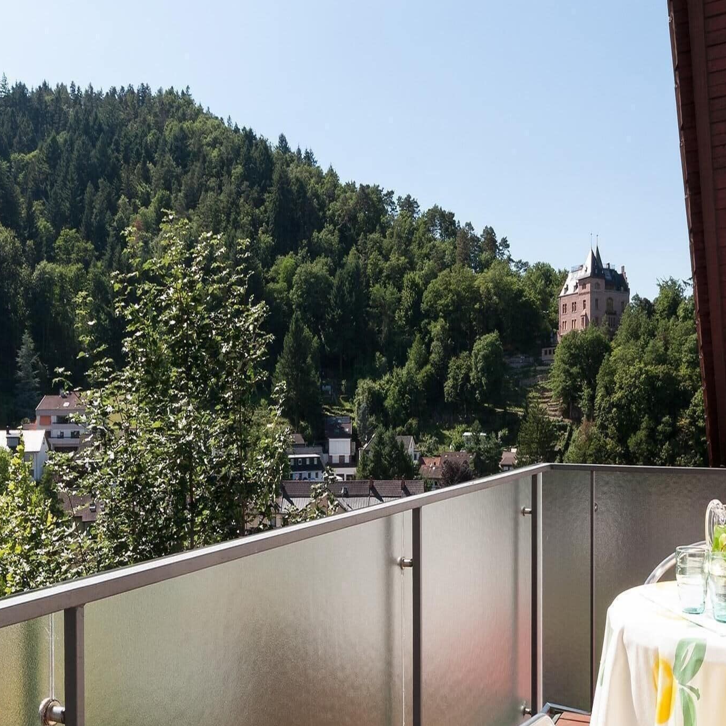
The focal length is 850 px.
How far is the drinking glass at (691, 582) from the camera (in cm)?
191.1
